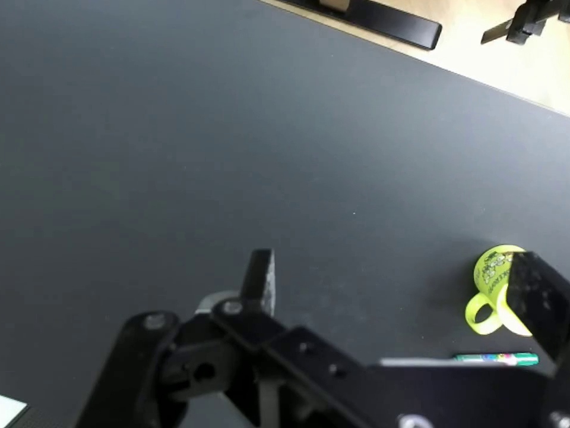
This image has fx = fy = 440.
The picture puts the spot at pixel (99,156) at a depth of 0.60 m.
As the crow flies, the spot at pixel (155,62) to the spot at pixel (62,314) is 0.40 m.
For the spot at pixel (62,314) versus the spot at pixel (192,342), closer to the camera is the spot at pixel (192,342).
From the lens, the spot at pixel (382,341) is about 0.64 m away.
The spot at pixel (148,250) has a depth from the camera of 0.63 m.
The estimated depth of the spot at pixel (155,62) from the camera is 0.56 m.
